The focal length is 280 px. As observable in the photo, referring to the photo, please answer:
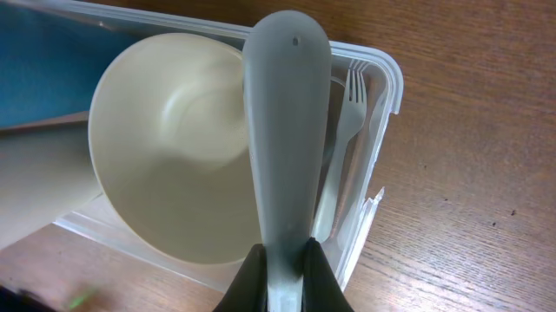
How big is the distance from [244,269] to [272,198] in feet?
0.071

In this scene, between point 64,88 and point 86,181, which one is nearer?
point 64,88

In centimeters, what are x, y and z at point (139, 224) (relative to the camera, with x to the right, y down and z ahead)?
(-11.1, 5.7, 23.0)

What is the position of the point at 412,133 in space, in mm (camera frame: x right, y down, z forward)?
(115, -18, 237)

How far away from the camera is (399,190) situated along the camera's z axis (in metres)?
0.252

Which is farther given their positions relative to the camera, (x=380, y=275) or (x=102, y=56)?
(x=380, y=275)

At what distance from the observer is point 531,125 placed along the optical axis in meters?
0.211

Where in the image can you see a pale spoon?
(286, 130)

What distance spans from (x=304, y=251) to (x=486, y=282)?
25.7 cm

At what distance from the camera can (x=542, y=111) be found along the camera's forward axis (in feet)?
0.678

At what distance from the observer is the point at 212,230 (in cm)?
23.7

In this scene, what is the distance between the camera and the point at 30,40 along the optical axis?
0.581 ft

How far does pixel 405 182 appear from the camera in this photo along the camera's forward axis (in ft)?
0.817

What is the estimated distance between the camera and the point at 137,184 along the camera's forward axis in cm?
24.2

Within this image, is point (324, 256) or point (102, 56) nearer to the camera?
point (324, 256)

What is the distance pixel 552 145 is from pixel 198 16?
0.313 m

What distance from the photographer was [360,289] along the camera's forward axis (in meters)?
0.290

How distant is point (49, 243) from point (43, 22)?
39.0cm
